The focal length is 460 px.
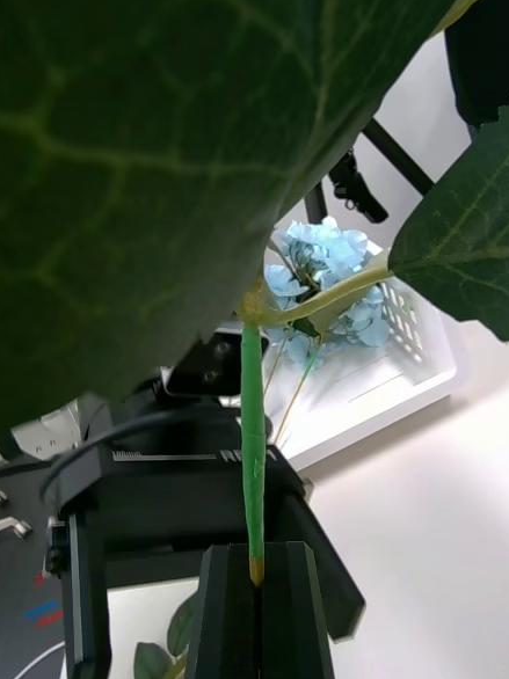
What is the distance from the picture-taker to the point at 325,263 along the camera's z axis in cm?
56.0

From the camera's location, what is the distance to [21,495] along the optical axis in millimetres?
2072

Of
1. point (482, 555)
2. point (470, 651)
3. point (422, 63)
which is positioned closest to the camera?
point (470, 651)

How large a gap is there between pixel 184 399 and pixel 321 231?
1.308 ft

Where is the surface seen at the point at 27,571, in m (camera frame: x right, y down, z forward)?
(-0.837, 0.857, 1.667)

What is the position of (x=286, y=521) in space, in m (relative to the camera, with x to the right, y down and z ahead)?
(0.016, 0.091, 0.228)

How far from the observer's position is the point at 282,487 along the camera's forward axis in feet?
0.753

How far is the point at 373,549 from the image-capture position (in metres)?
0.408

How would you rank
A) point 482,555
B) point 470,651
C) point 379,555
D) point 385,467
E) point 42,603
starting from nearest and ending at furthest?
point 470,651 → point 482,555 → point 379,555 → point 385,467 → point 42,603

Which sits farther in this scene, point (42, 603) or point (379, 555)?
point (42, 603)

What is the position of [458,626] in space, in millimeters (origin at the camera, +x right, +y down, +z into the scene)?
(149, 210, 335)

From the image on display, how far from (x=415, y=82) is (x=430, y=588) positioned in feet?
6.875

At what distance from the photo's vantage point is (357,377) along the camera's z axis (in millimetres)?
584

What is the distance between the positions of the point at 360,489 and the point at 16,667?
1.488 m

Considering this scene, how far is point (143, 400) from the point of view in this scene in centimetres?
24.5

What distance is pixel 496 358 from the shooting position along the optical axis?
51.6 centimetres

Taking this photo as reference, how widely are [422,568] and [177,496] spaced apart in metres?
0.274

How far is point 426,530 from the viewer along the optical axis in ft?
1.316

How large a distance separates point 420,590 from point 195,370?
11.46 inches

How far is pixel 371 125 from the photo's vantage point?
999 mm

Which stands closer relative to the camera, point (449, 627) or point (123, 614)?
point (449, 627)

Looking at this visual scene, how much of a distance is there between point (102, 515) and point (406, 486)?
335mm

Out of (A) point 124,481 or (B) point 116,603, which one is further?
(B) point 116,603
